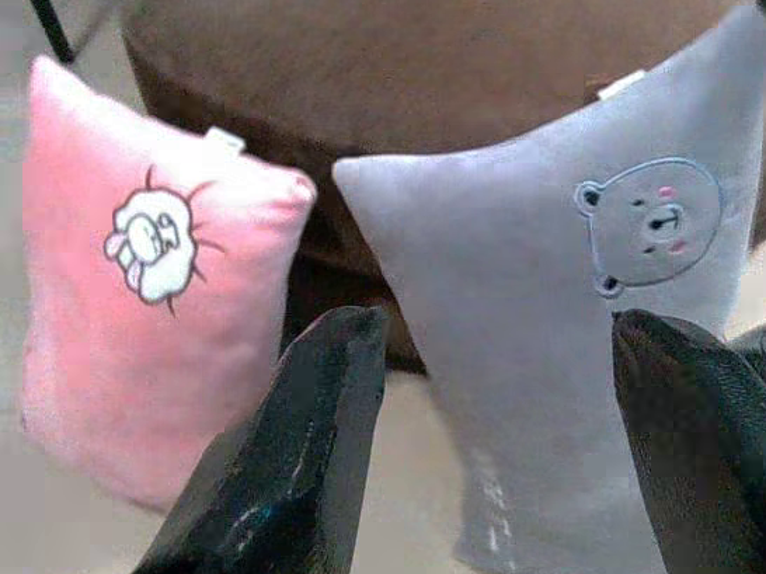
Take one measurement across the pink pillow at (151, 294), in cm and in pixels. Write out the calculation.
True size ≈ 21.4 cm
Endpoints: (28, 265), (280, 325)
Size in pixels = sqrt((280 - 28)^2 + (325 - 265)^2) = 259 px
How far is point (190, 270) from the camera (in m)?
0.410
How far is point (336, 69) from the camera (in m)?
0.411
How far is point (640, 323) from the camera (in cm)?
9.5
